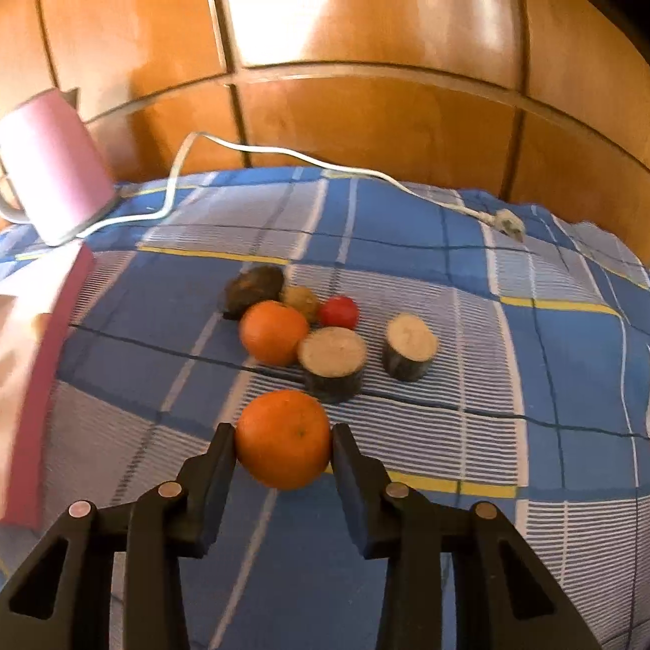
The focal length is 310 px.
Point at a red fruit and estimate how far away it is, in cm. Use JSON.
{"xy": [340, 312], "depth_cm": 18.3}
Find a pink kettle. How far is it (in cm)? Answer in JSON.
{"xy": [62, 183], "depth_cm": 29.8}
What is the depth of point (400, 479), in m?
0.134
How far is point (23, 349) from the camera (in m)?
0.216
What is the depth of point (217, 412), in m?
0.170
